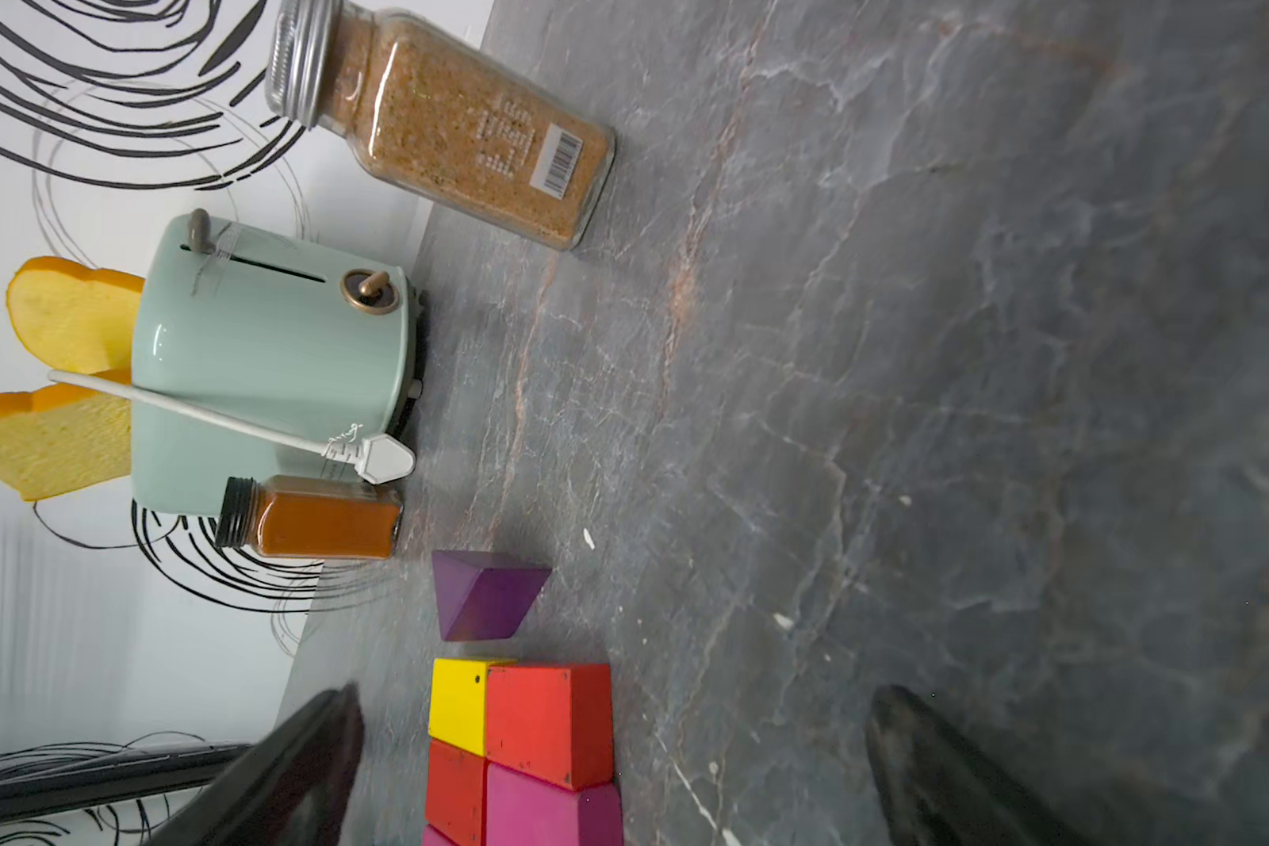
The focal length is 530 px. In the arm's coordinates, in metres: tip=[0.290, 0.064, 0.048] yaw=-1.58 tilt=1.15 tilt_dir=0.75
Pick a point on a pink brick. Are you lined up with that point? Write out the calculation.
Pink brick: at (551, 829)
Going straight down, the gripper lands at: (782, 683)
Offset right in the picture ~ -0.071 m
Offset up in the picture ~ -0.046 m
Picture right, in the arm's axes = (cos(yaw), sin(yaw)) = (cos(-1.58), sin(-1.58)) = (-0.009, -1.000)
Picture up, in the arm's axes = (-sin(yaw), cos(yaw)) = (1.000, -0.009)
Move = offset right * picture right + offset up * picture up = -0.071 * (-0.009, -1.000) + (-0.046) * (1.000, -0.009) = (-0.045, 0.071) m
Goal = tip + move = (0.290, 0.064) + (-0.045, 0.071) = (0.245, 0.135) m
Distance to move = sqrt((-0.045)**2 + 0.071**2) = 0.084 m
Lined up (within 0.02 m)? 0.084 >= 0.02, so no
